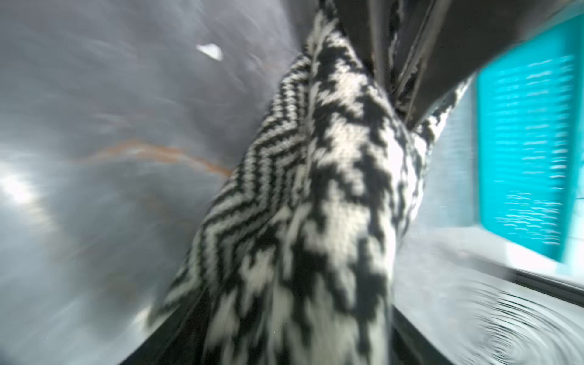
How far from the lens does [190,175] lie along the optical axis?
0.11m

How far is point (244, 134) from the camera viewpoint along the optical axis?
0.414 ft

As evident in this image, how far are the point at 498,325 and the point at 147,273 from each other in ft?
2.91

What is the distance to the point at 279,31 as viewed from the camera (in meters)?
0.13

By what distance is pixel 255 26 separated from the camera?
12.4 centimetres

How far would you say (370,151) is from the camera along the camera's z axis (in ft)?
0.24

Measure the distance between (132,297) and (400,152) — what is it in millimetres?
140

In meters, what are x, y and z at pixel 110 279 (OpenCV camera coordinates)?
(-0.084, 0.044, 0.097)

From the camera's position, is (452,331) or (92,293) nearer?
(92,293)

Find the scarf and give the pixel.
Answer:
[331, 189]

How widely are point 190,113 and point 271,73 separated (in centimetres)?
5.7

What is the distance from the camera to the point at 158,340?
0.06m

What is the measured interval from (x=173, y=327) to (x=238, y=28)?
0.14 meters

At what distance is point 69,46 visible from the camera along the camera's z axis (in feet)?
0.27

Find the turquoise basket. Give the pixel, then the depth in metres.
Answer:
(522, 141), 0.311 metres

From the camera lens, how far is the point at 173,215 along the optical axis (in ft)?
0.36

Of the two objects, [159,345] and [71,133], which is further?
[71,133]

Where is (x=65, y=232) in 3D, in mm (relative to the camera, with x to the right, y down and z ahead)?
(-95, 20, 87)

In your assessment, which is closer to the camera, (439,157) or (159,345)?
(159,345)
